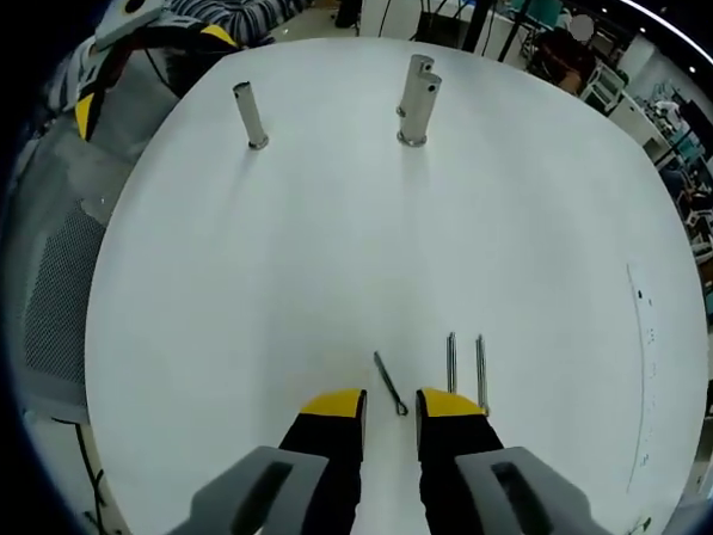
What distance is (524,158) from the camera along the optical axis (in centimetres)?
19.8

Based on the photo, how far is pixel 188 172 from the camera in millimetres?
183

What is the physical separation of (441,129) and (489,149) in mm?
49

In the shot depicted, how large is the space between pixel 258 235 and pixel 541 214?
0.223 m

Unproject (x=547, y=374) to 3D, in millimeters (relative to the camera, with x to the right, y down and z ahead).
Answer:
(128, 71, 124)

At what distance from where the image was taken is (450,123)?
0.683ft

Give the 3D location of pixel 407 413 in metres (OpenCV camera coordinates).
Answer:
(0.027, 0.079, 0.119)

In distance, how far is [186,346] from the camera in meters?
0.130

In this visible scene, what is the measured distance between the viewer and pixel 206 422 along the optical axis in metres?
0.113

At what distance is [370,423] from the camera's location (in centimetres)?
11.7

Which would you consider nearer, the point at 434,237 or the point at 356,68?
the point at 434,237

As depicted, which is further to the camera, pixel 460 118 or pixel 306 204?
pixel 460 118

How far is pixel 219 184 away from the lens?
0.575 feet

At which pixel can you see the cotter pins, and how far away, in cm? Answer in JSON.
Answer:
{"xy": [452, 363], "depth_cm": 12.9}

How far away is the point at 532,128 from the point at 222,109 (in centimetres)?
37.1

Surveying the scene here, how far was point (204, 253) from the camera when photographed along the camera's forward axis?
0.153 m

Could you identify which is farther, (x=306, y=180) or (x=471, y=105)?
(x=471, y=105)

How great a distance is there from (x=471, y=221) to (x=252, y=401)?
183 millimetres
